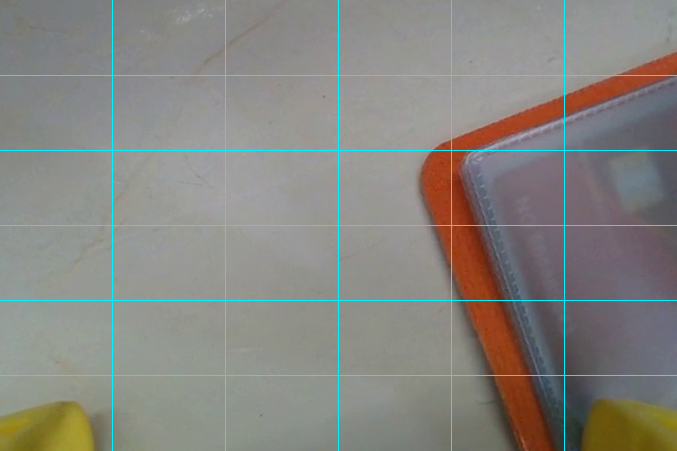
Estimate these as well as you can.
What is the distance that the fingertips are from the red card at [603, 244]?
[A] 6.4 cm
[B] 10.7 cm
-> [A] 6.4 cm
